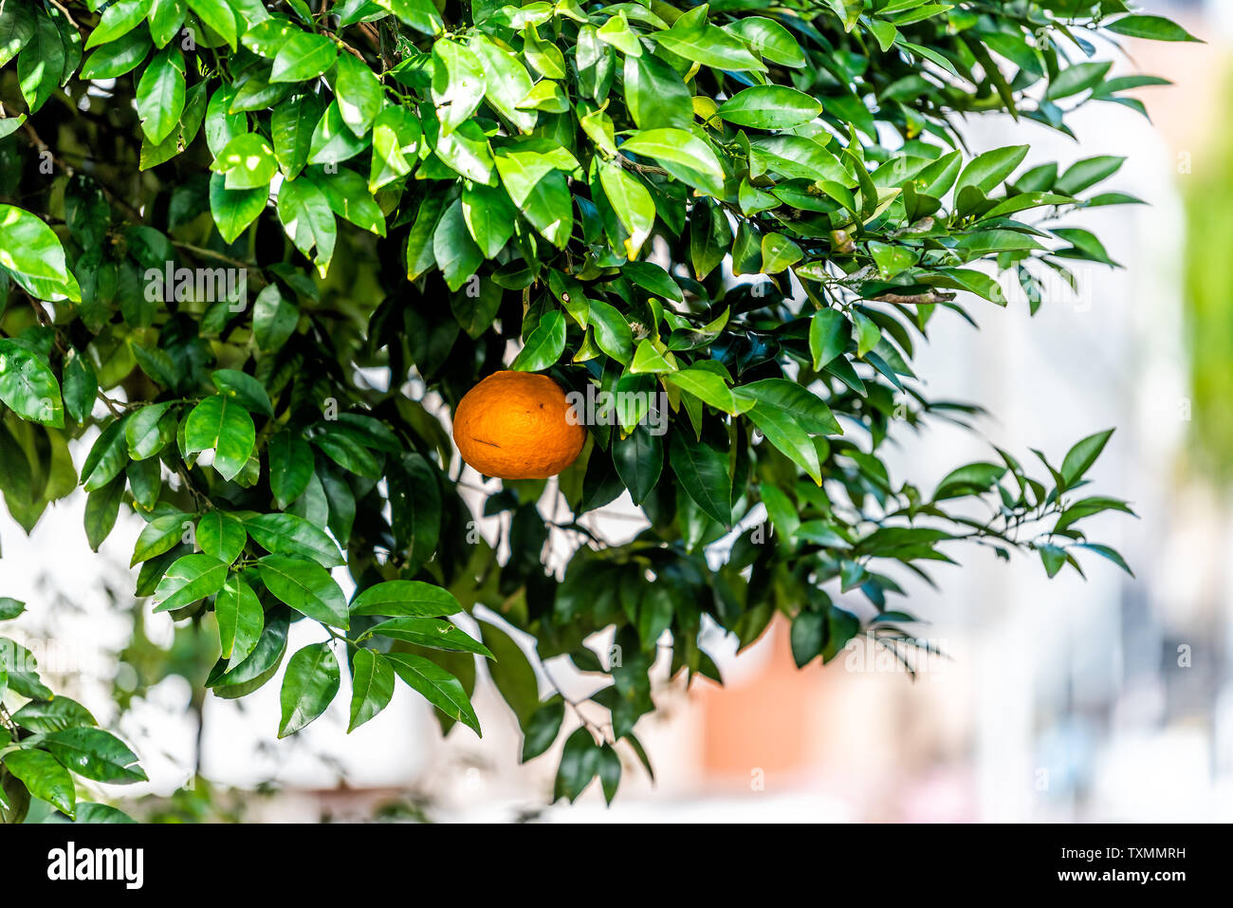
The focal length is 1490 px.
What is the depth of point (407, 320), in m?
0.884
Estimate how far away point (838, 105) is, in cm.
90.1
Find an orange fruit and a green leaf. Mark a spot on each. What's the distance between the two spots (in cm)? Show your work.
Orange fruit: pixel (517, 427), depth ≈ 79.4 cm
Green leaf: pixel (430, 634), depth ≈ 73.0 cm
Difference in the image plane ≈ 10.9 cm
Depth difference = 79.4 - 73.0 = 6.4 cm
Total distance = √(difference in the image plane² + depth difference²) = √(10.9² + 6.4²) = 12.6 cm
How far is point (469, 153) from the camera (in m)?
0.651
